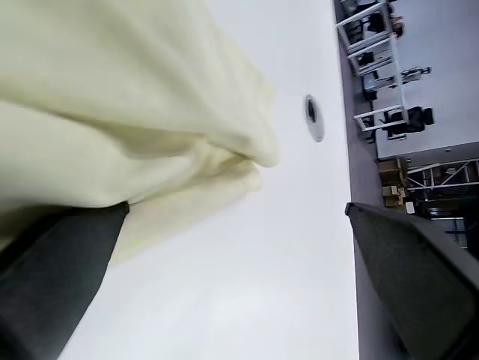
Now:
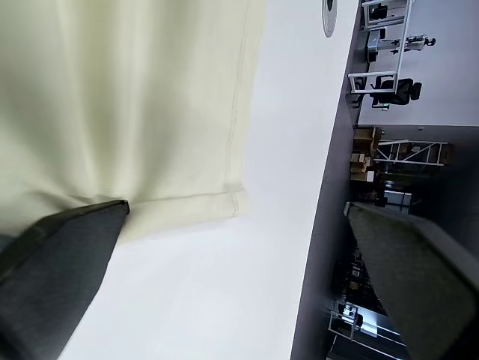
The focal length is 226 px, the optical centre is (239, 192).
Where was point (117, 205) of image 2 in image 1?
on the gripper
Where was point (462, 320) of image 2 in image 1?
on the gripper
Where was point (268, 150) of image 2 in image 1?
[283, 282]
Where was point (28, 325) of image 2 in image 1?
on the gripper
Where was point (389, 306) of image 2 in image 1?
on the gripper
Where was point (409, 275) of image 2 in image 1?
on the gripper
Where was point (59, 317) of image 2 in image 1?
on the gripper
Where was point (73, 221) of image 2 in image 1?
on the gripper
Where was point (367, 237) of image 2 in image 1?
on the gripper
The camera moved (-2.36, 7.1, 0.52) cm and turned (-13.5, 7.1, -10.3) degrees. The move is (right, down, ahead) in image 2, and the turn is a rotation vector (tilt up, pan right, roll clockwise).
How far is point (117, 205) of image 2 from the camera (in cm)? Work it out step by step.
In image 1: it moves with the camera, so can't triangulate
Estimated depth ≈ 8.6 cm
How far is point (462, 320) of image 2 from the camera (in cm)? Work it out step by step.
In image 1: it moves with the camera, so can't triangulate
Estimated depth ≈ 4.7 cm
